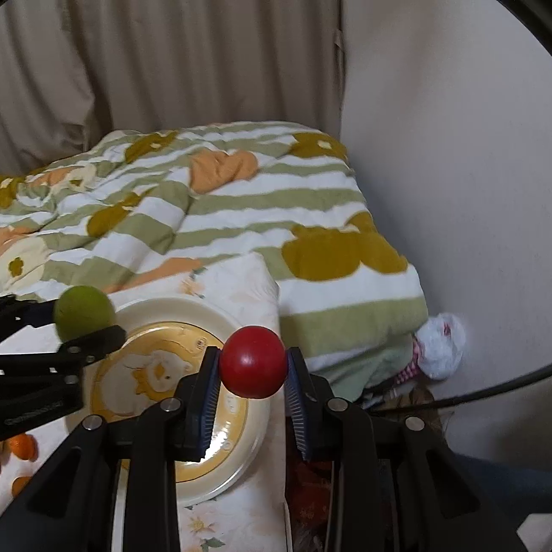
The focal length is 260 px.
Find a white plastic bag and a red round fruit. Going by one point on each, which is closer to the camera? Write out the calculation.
White plastic bag: pixel (439, 345), depth: about 49.3 cm
Red round fruit: pixel (253, 361), depth: about 10.6 cm
Depths: 10.6 < 49.3
Closer: red round fruit
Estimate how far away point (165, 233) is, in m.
0.594
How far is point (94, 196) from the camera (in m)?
0.727
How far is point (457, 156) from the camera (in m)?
0.390
